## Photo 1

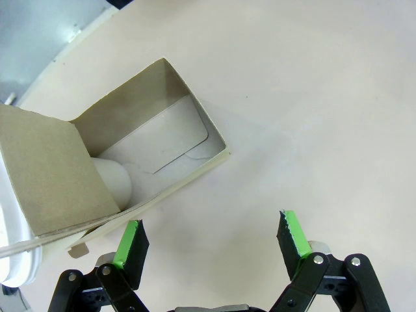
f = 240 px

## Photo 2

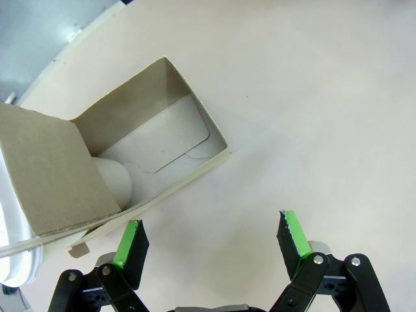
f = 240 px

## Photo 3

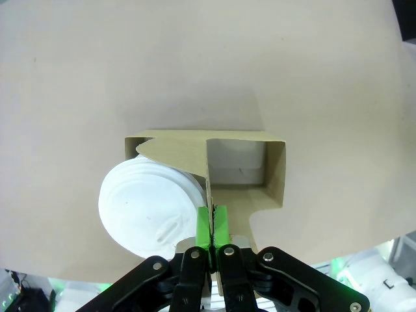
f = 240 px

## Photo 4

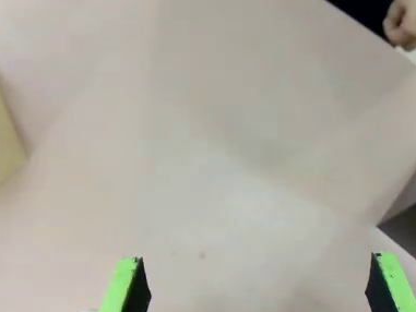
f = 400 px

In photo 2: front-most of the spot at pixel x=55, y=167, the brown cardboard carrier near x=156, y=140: The spot at pixel x=55, y=167
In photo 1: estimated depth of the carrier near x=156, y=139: 10.1 inches
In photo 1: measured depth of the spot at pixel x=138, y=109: 8.6 inches
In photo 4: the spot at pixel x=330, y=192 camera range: 14.2 inches
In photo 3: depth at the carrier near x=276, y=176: 12.7 inches
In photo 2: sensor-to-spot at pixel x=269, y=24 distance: 9.6 inches
